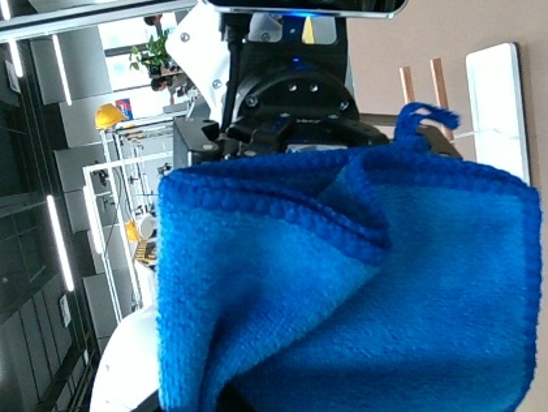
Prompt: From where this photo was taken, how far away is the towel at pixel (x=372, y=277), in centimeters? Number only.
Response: 14.1

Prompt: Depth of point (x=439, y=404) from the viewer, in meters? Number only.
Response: 0.147

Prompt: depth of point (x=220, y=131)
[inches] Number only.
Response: 9.8

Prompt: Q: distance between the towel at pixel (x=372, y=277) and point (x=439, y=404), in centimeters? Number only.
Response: 4.3

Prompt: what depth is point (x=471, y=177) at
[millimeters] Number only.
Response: 141

